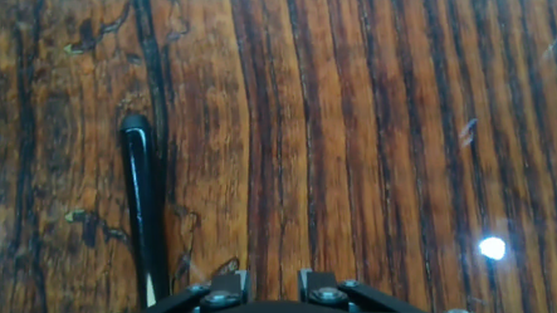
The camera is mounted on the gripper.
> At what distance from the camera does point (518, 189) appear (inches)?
13.7 in.
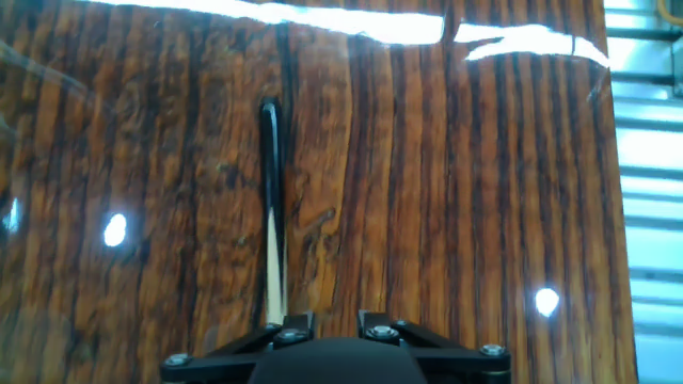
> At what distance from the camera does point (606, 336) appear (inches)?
14.3 in.
